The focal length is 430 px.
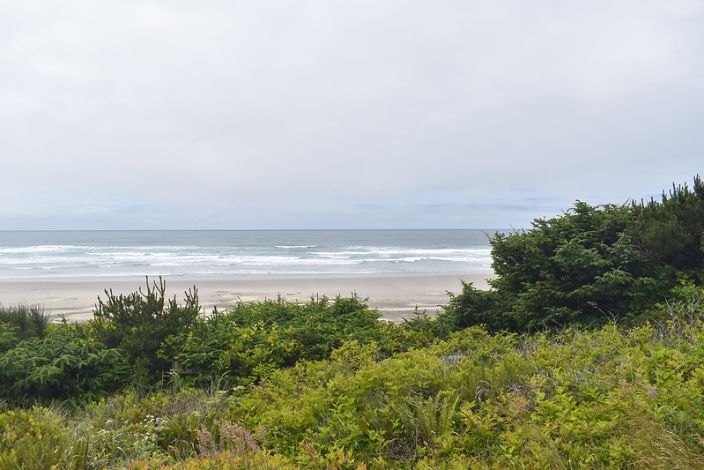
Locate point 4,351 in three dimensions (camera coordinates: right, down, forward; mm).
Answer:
(-4883, 1636, 5996)

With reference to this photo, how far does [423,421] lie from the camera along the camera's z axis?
11.9 ft

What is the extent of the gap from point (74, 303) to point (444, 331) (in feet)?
57.1

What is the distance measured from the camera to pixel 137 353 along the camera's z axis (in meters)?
6.43

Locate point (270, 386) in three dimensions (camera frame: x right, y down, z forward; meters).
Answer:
(-1.01, 1.87, 5.27)

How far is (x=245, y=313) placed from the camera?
858 centimetres

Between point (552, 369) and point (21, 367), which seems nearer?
point (552, 369)

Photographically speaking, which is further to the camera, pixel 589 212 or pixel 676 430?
pixel 589 212

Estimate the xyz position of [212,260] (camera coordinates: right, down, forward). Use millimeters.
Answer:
(-14277, 2620, 43719)

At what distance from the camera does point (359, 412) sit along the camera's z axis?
3.94 m

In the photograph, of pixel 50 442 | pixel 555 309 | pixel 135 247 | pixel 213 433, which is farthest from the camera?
pixel 135 247

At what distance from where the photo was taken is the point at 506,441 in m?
3.11

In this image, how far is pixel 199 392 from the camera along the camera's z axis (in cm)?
556

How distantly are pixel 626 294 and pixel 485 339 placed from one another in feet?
8.50

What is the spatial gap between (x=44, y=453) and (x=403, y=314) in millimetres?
13157

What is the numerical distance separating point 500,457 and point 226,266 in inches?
1443

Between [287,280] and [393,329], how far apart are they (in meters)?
19.5

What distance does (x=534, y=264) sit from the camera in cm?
817

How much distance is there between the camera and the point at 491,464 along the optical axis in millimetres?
3205

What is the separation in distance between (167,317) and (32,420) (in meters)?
2.97

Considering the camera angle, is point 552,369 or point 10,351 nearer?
point 552,369

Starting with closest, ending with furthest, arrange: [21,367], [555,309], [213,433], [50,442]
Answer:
[50,442], [213,433], [21,367], [555,309]

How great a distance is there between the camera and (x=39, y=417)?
166 inches
